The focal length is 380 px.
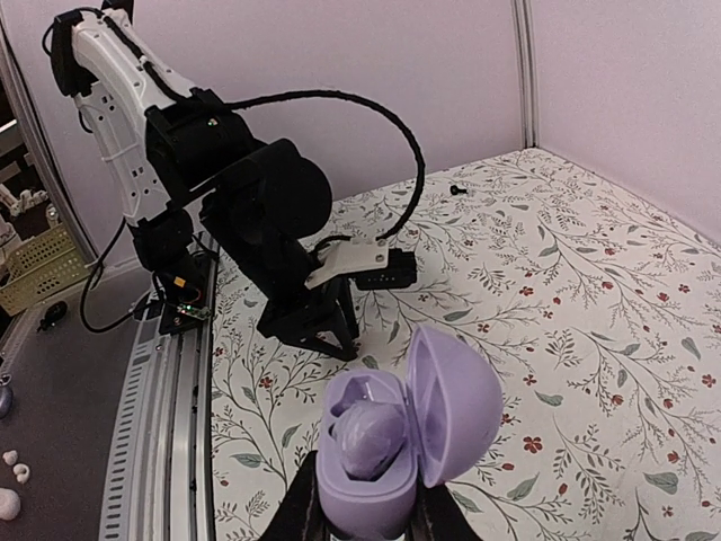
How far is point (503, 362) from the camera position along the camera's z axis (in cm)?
35.0

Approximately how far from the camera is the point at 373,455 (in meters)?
0.066

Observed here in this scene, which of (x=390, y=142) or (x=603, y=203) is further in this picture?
(x=390, y=142)

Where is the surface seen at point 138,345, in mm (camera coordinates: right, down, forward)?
(-319, 110, 477)

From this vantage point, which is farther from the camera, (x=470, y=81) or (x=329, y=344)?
(x=470, y=81)

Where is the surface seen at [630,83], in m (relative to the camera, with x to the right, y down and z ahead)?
(0.453, -0.311, 0.486)

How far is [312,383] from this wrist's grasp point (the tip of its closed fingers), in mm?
296

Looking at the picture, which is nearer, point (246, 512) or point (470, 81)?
point (246, 512)

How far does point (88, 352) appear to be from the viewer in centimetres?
48.5

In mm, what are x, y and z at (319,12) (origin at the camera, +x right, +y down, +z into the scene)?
(-77, -461, 586)

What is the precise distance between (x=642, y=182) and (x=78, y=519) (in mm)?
928

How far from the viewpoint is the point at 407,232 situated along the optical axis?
57.9 cm

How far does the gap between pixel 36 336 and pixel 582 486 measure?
2.844ft

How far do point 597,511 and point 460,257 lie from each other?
354mm

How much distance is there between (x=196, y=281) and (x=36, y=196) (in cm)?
87.2

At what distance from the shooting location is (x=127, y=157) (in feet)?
1.312

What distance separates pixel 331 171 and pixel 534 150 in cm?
44.9

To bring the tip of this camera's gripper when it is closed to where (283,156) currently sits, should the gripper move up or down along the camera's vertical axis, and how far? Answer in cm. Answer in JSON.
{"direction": "up", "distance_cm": 12.8}

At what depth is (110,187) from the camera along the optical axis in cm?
63.8

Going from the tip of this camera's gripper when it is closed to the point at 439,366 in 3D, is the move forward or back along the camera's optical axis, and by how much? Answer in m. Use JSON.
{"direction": "back", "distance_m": 0.020}

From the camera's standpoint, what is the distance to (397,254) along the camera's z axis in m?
0.329

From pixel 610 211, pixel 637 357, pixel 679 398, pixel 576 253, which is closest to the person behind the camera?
pixel 679 398

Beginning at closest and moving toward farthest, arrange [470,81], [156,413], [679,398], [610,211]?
[679,398], [156,413], [610,211], [470,81]

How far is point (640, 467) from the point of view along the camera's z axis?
0.732 ft

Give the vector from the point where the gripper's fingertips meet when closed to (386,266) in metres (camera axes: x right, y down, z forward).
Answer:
(0.020, -0.054, 0.226)

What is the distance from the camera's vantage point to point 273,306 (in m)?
0.348

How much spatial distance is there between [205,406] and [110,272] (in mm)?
493
